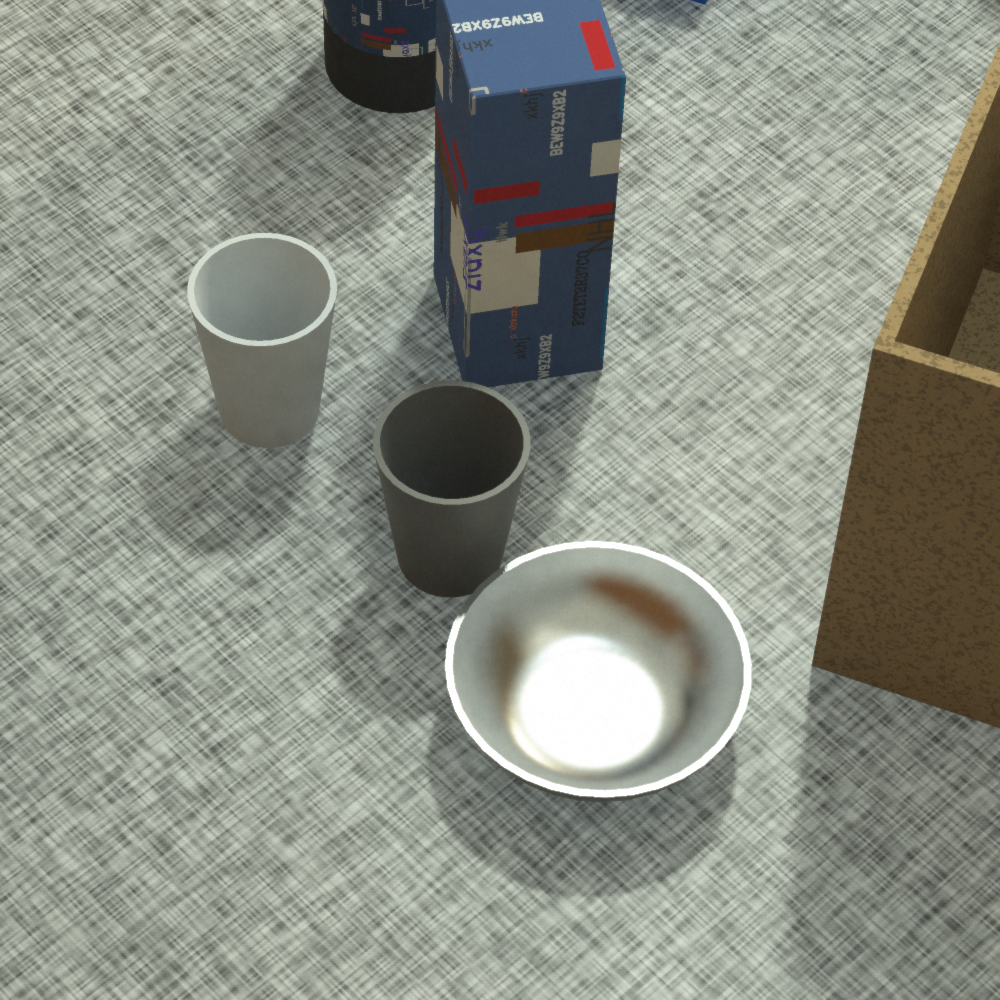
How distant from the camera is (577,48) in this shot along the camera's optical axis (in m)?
1.27

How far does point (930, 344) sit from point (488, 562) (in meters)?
0.22

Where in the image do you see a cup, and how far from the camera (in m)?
(450,462), 1.342 m

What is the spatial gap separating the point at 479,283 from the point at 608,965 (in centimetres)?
31.9

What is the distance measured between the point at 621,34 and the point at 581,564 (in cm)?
36.4

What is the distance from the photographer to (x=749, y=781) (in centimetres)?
128.8

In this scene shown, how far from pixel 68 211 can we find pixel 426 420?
0.26 meters

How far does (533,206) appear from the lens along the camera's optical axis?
131.9cm

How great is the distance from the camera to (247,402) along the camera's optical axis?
1.36 m

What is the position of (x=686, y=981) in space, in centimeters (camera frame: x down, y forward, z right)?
(19.8, 122.9, 7.7)

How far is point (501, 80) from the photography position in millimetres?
1262

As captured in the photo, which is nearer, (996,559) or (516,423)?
(996,559)

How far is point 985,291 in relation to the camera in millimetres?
1455

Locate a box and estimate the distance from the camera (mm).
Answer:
[525, 184], 1306 mm

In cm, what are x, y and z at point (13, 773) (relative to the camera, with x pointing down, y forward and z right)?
(11.7, 128.1, -20.9)

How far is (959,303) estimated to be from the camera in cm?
139.2

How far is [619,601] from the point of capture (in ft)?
4.34

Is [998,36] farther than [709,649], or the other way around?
[998,36]
